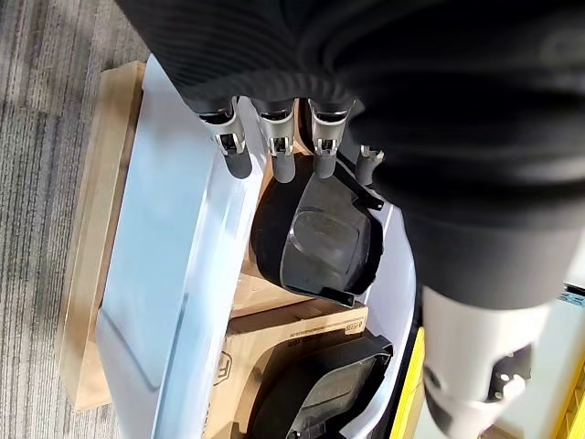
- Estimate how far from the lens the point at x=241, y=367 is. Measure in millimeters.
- approximately 310 millimeters
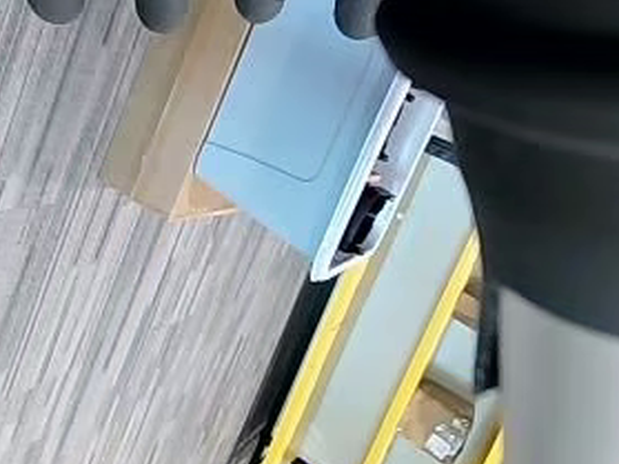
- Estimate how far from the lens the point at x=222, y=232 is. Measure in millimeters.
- approximately 1667 millimeters
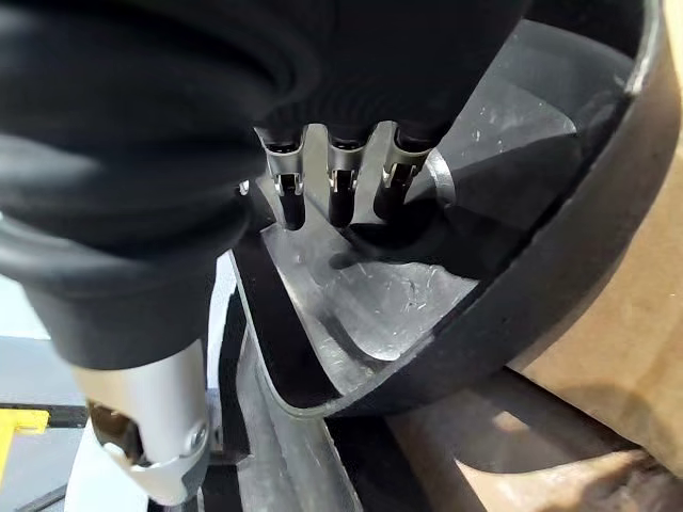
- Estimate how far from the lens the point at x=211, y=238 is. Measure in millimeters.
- approximately 67 millimeters
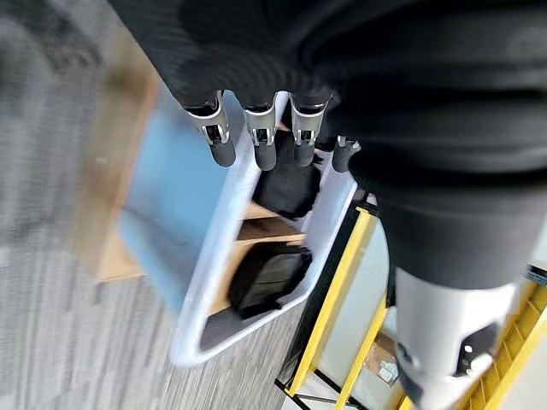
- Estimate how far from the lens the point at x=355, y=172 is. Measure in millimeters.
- approximately 73 millimeters
